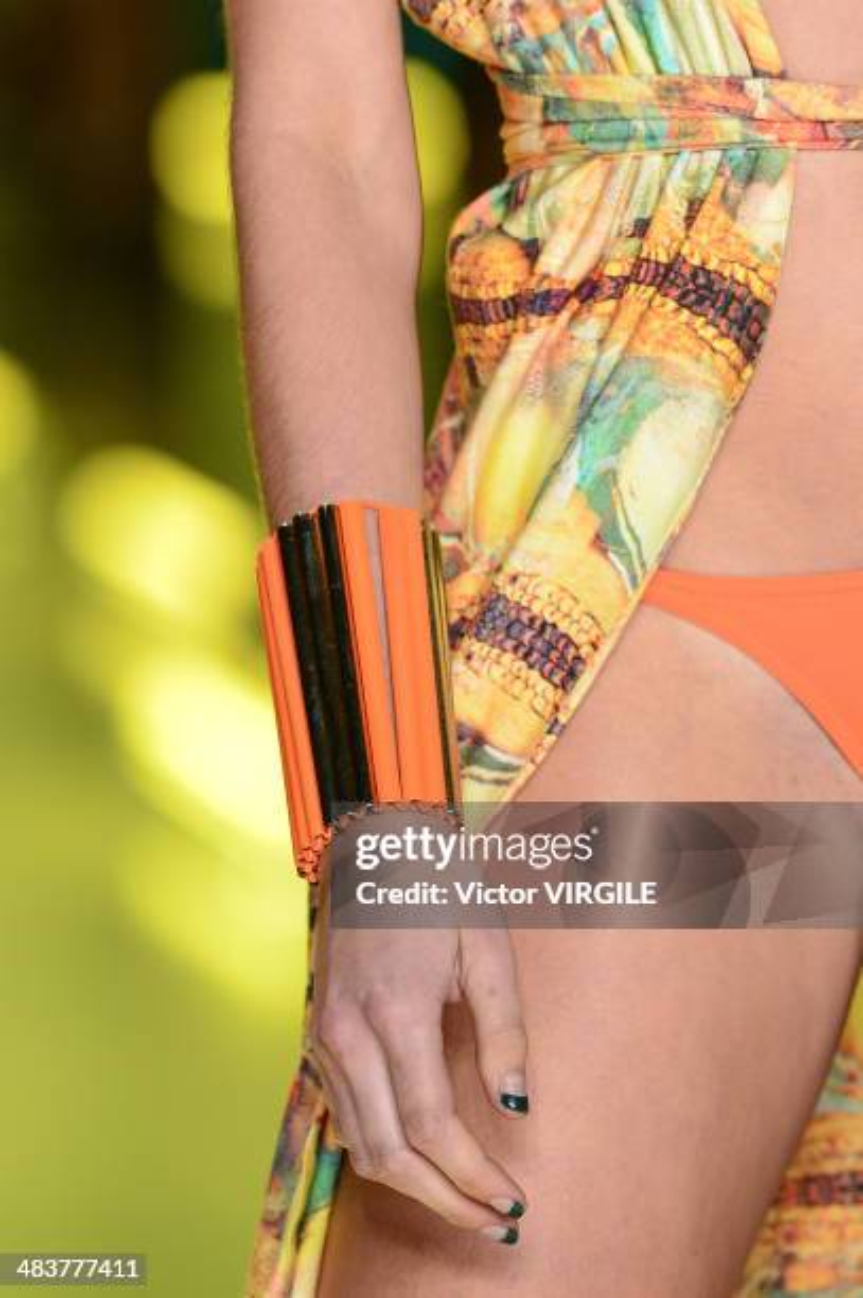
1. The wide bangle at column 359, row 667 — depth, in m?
1.344 m
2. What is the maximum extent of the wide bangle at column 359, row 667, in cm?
15.0 cm
